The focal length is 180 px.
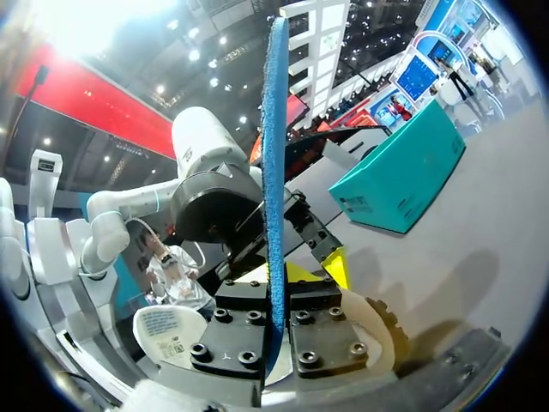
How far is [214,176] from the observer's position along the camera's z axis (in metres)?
0.150

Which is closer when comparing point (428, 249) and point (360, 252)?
point (428, 249)

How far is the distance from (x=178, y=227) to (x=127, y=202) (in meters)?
0.498

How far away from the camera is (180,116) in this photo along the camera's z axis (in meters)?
0.285

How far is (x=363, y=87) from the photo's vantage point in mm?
6438

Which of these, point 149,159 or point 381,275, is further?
point 149,159

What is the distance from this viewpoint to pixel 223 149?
0.701 ft

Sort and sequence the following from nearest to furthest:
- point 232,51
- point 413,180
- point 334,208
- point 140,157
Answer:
point 413,180 < point 334,208 < point 232,51 < point 140,157

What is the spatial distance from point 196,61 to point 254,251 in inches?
235.09

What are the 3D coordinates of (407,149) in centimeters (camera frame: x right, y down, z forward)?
(23.1, -8.6, 26.0)

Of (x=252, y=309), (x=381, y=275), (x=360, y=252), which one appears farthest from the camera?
(x=360, y=252)

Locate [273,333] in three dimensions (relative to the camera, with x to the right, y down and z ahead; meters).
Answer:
(-0.003, 0.065, 0.069)

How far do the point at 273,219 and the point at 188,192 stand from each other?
94mm

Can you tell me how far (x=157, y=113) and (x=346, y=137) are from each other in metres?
5.342

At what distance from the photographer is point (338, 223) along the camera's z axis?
73.5 centimetres

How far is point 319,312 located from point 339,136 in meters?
2.816

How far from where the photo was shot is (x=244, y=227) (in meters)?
0.184

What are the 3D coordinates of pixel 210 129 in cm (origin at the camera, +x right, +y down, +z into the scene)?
(-10.0, -10.1, 24.1)

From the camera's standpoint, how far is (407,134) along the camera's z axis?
10.24 inches

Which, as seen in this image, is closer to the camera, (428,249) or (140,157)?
(428,249)

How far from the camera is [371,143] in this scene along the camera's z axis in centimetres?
249.3

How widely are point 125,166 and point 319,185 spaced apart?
6.228m

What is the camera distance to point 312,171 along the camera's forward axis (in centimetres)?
257.3
